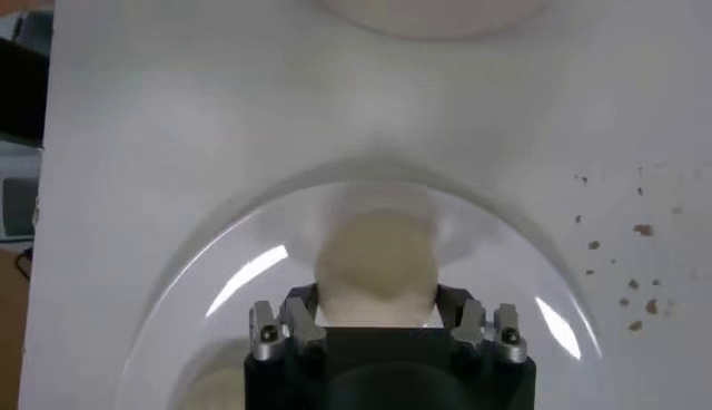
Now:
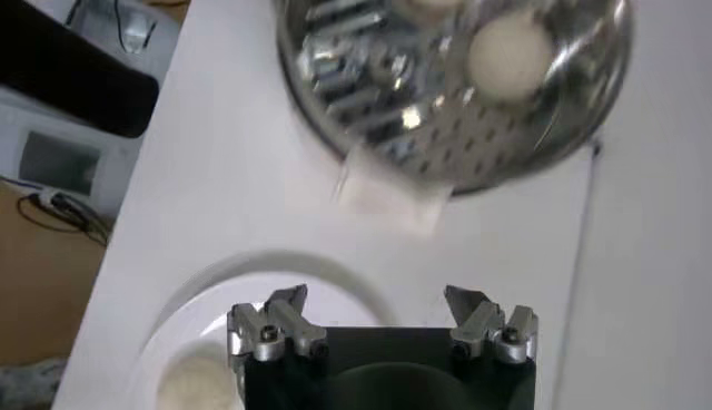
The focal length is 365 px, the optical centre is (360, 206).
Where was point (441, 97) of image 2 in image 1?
out of view
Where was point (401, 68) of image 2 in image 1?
out of view
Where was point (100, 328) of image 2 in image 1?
[55, 369]
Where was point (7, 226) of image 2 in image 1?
[23, 297]
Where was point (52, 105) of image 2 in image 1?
[5, 133]
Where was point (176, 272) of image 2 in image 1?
[151, 249]
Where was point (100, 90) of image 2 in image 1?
hidden
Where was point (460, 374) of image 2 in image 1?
on the gripper
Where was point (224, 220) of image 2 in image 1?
[203, 148]
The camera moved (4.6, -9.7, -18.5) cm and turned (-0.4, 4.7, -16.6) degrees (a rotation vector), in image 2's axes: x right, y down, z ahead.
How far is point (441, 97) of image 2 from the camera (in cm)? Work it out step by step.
In image 1: out of view, so can't triangulate
Depth ≈ 34.4 cm
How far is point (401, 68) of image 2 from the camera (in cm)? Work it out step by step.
In image 1: out of view, so can't triangulate
Depth ≈ 34.2 cm
